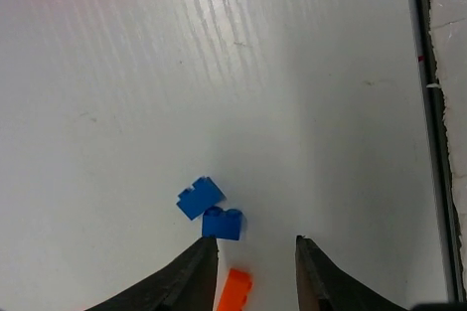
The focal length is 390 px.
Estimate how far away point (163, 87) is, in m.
0.149
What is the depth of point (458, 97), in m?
0.139
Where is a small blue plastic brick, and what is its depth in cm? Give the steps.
Pixel: (203, 194)
Edge pixels: (183, 211), (216, 185)
Apparent span = √((216 − 183)² + (211 − 185)²) = 42 px
Physical span ≈ 1.8 cm
Distance from the camera = focal length × physical span / apparent span = 390 × 1.8 / 42 = 16.7 cm
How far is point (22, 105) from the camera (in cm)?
15.3
